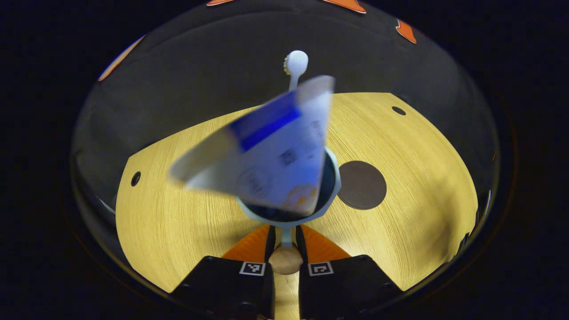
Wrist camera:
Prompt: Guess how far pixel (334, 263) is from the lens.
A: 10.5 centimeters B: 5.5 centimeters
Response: B

